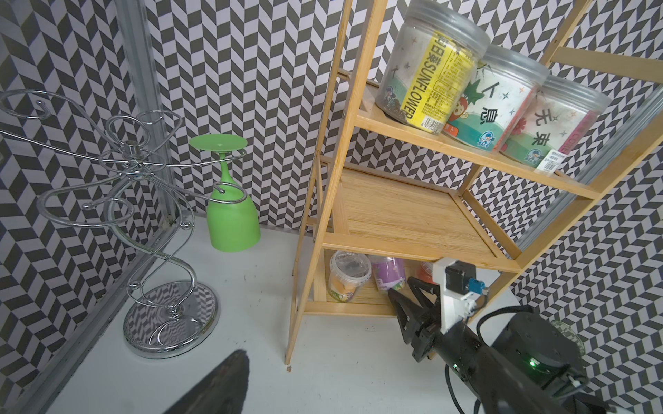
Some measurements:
**Question:** Ignoring left-right and up-down, how far ahead of the fingers along the gripper's axis is the purple-labelled seed container at (387, 266)?
**Answer:** 27.4 cm.

**Question:** Relative to my fingertips, how far to the side is the purple-labelled seed container at (387, 266)?
**Answer:** Right: 6.7 cm.

